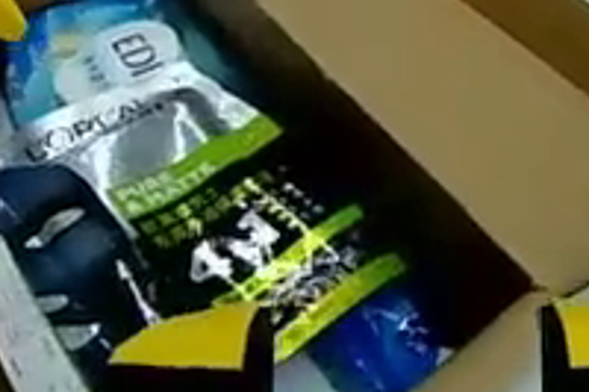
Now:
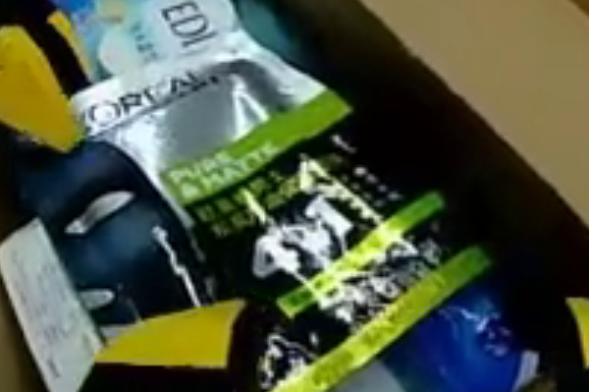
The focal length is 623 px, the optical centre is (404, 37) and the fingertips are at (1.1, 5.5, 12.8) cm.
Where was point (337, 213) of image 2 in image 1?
[266, 224]
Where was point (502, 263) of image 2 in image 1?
[416, 267]
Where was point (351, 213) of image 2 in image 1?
[279, 224]
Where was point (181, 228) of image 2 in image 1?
[126, 240]
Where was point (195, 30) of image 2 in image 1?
[143, 61]
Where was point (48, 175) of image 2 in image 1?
[10, 194]
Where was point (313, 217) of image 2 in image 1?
[245, 228]
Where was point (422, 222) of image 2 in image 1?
[343, 231]
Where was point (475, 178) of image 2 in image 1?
[398, 192]
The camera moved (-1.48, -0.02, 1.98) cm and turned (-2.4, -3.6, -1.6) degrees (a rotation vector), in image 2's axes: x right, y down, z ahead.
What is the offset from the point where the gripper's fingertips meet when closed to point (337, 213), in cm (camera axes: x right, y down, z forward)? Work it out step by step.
Match in image 1: (266, 224)
Lens distortion: too large to triangulate
Depth ≈ 18.4 cm
Right of the camera ≈ -2.0 cm
Down from the camera ≈ 5.4 cm
From the fingertips = (right, down, depth) - fingertips = (-2.0, 5.4, 18.4) - (1.1, 5.5, 12.8) = (-3.1, -0.1, 5.6) cm
Between the fingers? no
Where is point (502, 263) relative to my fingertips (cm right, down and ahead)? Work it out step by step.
Match in image 1: (416, 267)
Lens distortion: too large to triangulate
Depth ≈ 17.9 cm
Right of the camera ≈ 3.0 cm
Down from the camera ≈ 6.9 cm
From the fingertips = (right, down, depth) - fingertips = (3.0, 6.9, 17.9) - (1.1, 5.5, 12.8) = (1.9, 1.4, 5.1) cm
Between the fingers? no
